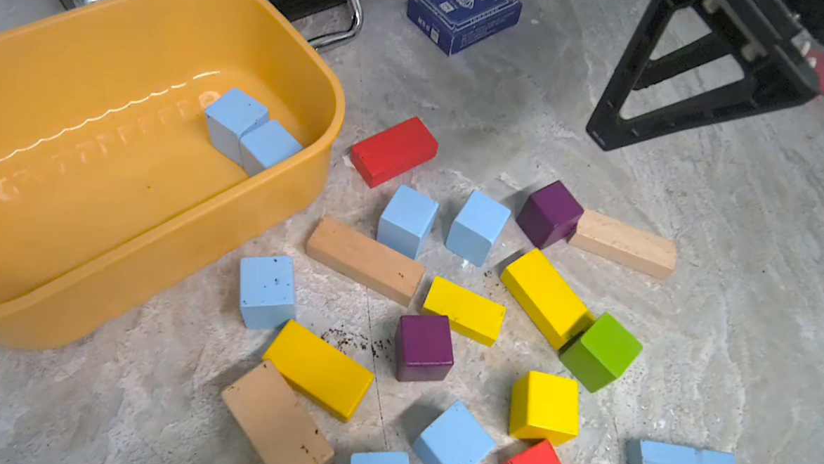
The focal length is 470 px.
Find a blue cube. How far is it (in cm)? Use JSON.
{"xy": [411, 212], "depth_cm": 30.5}
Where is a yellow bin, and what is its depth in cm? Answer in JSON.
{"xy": [31, 186], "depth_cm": 30.2}
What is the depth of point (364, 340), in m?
0.30
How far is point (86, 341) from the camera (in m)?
0.27
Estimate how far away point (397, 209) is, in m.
0.30
